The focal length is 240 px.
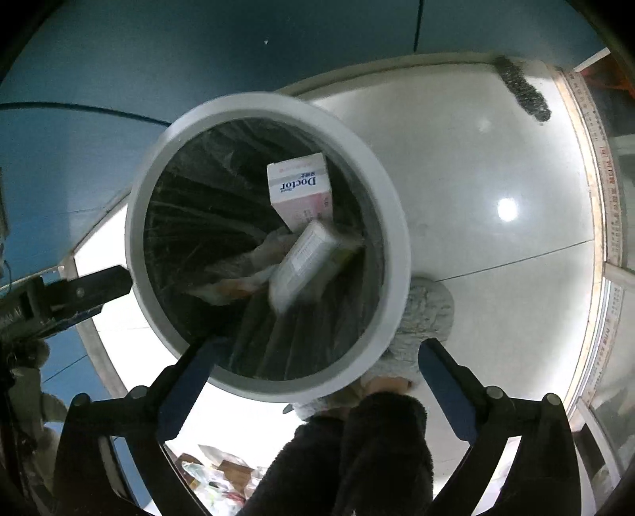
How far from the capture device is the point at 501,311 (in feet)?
0.94

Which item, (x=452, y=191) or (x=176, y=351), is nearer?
(x=176, y=351)

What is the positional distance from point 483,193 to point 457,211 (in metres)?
0.05

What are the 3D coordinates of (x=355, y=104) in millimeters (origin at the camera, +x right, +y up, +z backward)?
(49, 213, -272)

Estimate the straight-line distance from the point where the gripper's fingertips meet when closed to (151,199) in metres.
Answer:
0.18

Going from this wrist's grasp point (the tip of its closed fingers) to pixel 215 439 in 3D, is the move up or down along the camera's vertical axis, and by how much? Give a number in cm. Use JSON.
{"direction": "down", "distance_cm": 42.2}

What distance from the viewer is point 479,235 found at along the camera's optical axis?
0.911 ft

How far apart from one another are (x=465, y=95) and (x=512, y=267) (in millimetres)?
249

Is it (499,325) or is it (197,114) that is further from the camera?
(499,325)

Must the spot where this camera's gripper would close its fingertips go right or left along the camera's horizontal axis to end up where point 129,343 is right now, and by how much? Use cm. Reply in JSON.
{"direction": "left", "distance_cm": 50.3}

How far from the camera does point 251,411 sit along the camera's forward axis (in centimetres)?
41.0

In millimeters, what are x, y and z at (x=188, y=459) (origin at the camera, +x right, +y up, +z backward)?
(-477, -706, -594)

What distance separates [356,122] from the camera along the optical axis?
0.917ft

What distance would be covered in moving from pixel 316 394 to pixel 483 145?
35.0 centimetres

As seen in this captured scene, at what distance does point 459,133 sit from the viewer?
0.816 feet

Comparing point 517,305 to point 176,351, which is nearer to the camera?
point 176,351

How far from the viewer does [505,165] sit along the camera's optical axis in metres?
0.24

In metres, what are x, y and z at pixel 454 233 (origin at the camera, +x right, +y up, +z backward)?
(0.178, 0.042, -0.286)

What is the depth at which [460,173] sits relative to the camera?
26.4 centimetres

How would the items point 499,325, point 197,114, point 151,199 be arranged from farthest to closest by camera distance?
point 499,325, point 151,199, point 197,114

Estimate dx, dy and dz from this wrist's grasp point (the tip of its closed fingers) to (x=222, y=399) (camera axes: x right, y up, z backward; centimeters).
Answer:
(-19.8, -23.7, -29.4)

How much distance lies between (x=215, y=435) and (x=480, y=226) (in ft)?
2.35

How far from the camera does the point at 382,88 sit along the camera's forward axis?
0.26m

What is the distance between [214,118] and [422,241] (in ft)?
0.89

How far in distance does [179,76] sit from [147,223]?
15.1 centimetres

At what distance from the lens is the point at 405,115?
0.26 metres

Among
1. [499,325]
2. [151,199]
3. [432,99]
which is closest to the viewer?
[151,199]
